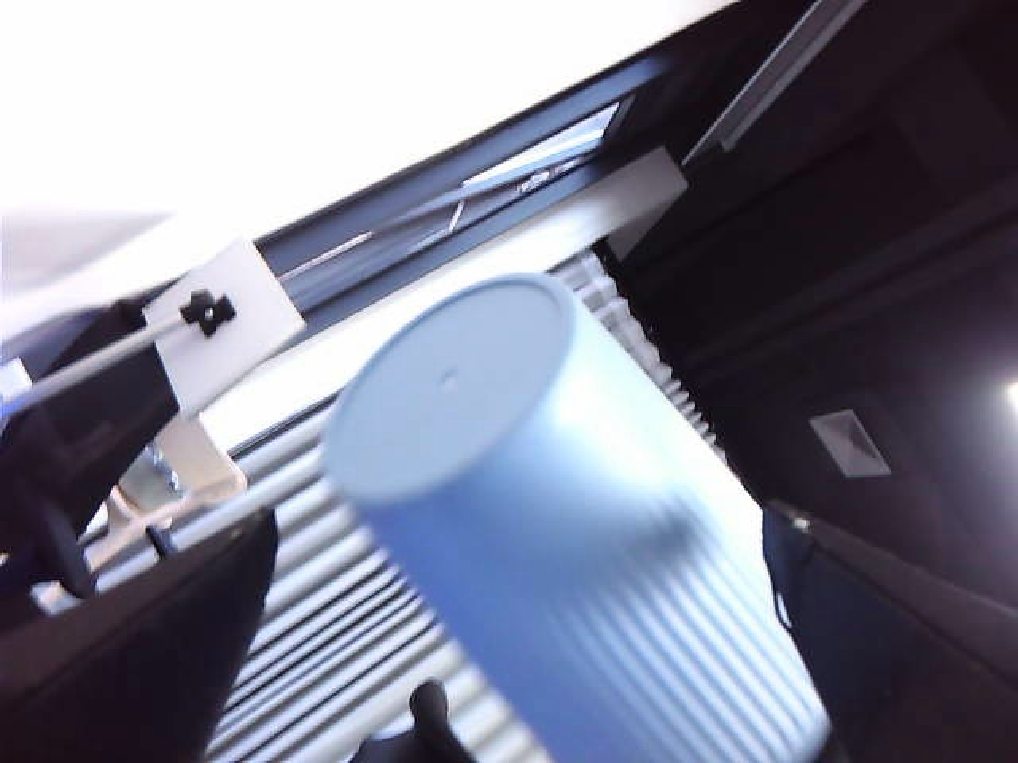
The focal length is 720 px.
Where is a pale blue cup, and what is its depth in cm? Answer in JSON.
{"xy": [541, 525], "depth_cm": 13.3}
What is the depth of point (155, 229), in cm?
119.9
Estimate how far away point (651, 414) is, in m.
0.15
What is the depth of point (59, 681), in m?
0.08
